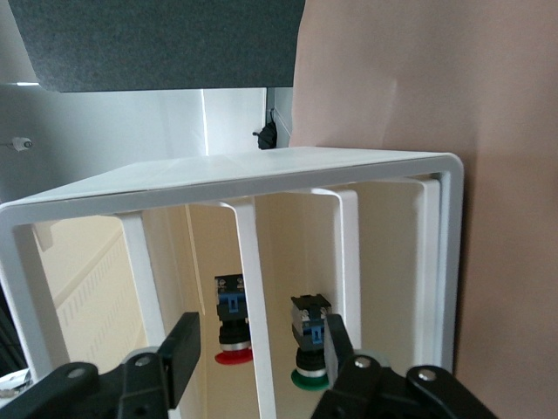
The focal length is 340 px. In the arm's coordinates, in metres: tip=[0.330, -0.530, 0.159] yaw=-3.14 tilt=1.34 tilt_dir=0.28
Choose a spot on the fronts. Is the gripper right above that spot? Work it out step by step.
Fronts: at (249, 262)
Spot straight below the gripper: (533, 289)
Offset right in the picture ≈ -0.061 m
Offset up in the picture ≈ 0.011 m
Picture right, in the arm's axes = (cos(yaw), sin(yaw)) = (cos(-3.14), sin(-3.14)) = (-1.000, -0.002)
Picture up, in the arm's axes = (-sin(yaw), cos(yaw)) = (0.002, -1.000)
Move = offset right × picture right + offset up × picture up = -0.061 × (-1.000, -0.002) + 0.011 × (0.002, -1.000) = (0.061, -0.011) m
Goal = tip + move = (0.330, -0.530) + (0.061, -0.011) = (0.391, -0.541) m
Length of the move = √(0.061² + (-0.011)²) = 0.062 m
Lined up (within 0.02 m)? 0.062 ≥ 0.02, so no
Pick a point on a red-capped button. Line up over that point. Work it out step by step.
Red-capped button: at (233, 325)
Spot straight below the gripper: (533, 289)
Offset right in the picture ≈ -0.124 m
Offset up in the picture ≈ -0.085 m
Picture right, in the arm's axes = (cos(yaw), sin(yaw)) = (cos(-3.14), sin(-3.14)) = (-1.000, -0.002)
Picture up, in the arm's axes = (-sin(yaw), cos(yaw)) = (0.002, -1.000)
Move = offset right × picture right + offset up × picture up = -0.124 × (-1.000, -0.002) + (-0.085) × (0.002, -1.000) = (0.124, 0.085) m
Goal = tip + move = (0.330, -0.530) + (0.124, 0.085) = (0.454, -0.445) m
Length of the move = √(0.124² + 0.085²) = 0.150 m
Lined up before moving (within 0.02 m)? 0.150 ≥ 0.02, so no
